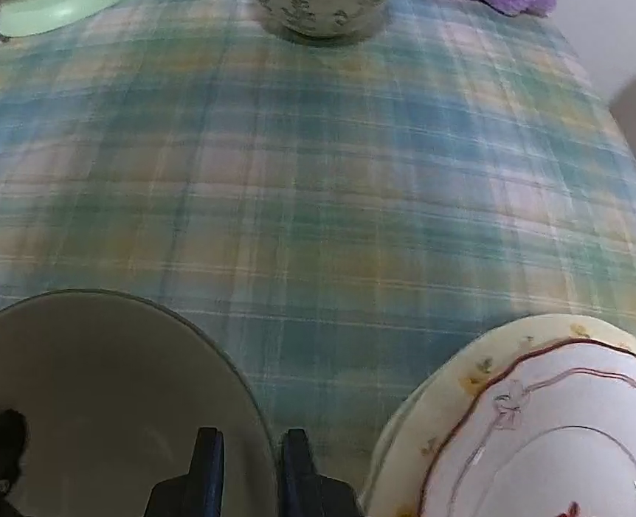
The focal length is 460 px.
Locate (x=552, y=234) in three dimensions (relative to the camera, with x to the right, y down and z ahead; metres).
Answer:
(0.155, -0.020, 0.272)

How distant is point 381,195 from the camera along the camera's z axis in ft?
0.888

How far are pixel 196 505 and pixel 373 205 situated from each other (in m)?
0.213

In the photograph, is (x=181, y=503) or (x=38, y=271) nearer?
(x=181, y=503)

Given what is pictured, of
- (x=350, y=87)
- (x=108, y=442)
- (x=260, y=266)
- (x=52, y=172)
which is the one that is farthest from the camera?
(x=350, y=87)

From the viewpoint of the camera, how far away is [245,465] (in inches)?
4.18

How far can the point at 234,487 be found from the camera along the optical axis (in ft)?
0.347

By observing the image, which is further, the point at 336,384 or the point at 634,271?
the point at 634,271

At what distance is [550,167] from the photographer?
306 millimetres

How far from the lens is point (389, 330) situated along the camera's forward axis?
22.6 cm

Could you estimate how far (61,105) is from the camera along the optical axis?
297 millimetres

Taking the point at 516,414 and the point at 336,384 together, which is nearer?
the point at 516,414

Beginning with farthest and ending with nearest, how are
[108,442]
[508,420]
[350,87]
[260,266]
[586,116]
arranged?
[586,116] > [350,87] > [260,266] > [508,420] > [108,442]

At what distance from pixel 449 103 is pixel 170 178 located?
0.212 meters

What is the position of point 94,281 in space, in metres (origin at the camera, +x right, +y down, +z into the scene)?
(-0.119, 0.010, 0.224)

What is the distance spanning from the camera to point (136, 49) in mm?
337

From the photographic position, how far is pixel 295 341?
0.218 m

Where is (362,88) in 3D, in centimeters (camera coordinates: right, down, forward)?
(3.6, -12.7, 32.3)

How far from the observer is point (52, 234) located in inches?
9.33

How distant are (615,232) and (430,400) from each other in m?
0.225

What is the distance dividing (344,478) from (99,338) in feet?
0.410

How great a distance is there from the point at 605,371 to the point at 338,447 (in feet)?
0.429

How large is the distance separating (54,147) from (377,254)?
228 millimetres
